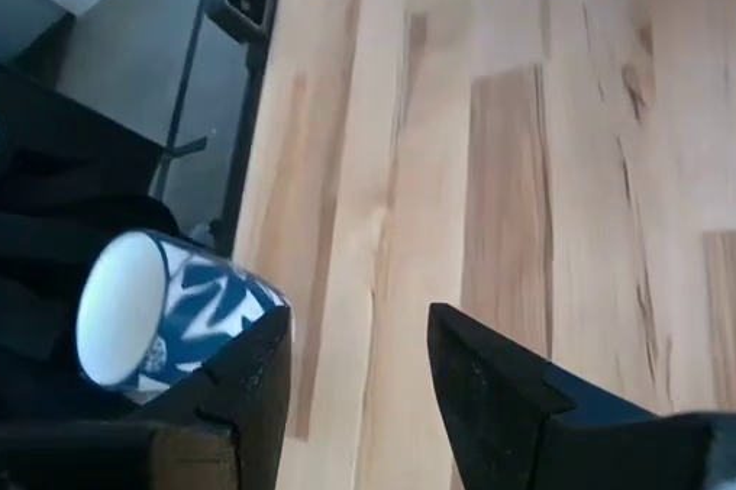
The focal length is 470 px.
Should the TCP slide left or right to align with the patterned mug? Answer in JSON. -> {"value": "left"}
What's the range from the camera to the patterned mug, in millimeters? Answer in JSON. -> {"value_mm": 221}
